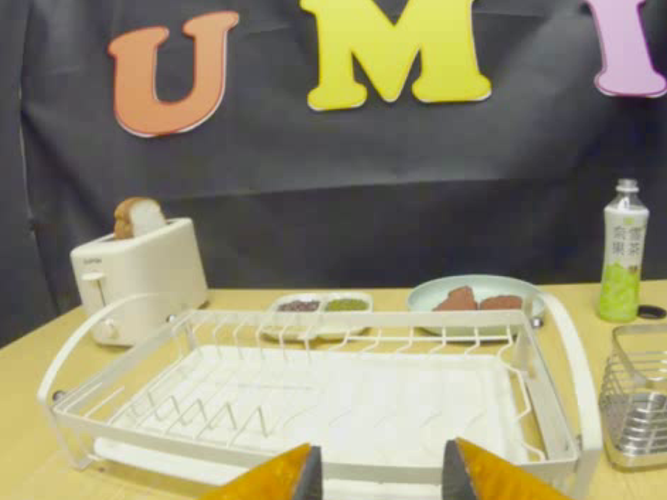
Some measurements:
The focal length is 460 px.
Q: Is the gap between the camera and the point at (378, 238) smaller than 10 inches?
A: No.
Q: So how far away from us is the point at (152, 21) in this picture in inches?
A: ~33.0 inches.
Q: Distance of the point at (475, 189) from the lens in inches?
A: ~31.6 inches.
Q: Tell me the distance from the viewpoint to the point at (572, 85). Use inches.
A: ~28.3 inches.
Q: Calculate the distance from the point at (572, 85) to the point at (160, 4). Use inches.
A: ~35.0 inches.
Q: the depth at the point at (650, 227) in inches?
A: ~29.3 inches.
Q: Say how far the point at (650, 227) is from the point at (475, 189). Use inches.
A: ~14.8 inches.
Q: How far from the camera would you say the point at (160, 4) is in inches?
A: ~32.5 inches.
